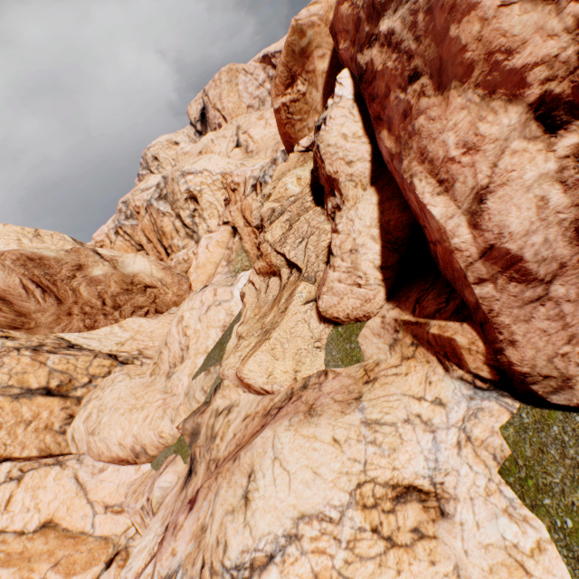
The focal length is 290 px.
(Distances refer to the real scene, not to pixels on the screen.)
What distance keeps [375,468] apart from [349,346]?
233 cm

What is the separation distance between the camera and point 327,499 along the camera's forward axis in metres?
3.51

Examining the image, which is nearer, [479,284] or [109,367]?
[479,284]

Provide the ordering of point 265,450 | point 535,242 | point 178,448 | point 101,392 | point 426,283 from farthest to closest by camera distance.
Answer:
1. point 101,392
2. point 178,448
3. point 426,283
4. point 265,450
5. point 535,242

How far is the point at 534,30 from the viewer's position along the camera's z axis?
9.20 ft

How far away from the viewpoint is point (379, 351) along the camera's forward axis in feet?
17.3

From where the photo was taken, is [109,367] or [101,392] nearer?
[101,392]

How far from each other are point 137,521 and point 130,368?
6.25m

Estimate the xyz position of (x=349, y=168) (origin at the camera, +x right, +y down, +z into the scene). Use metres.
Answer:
(1.23, -2.46, 5.91)

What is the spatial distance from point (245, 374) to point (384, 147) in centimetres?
568

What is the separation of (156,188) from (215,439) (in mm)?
48303

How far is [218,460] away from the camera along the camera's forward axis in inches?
244

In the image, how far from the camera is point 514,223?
2.95m

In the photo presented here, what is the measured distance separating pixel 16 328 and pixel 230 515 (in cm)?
1972

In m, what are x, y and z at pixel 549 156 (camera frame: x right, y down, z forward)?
(2.45, -1.26, 2.73)

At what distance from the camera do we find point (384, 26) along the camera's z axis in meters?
4.78

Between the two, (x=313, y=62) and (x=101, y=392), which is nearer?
(x=313, y=62)

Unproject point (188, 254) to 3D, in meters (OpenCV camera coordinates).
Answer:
(-11.88, -4.10, 34.09)

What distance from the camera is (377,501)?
3580mm

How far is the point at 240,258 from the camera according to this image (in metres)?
29.4

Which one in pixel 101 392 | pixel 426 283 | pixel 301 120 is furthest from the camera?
pixel 101 392

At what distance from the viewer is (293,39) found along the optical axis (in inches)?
301

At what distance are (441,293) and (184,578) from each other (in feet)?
16.7
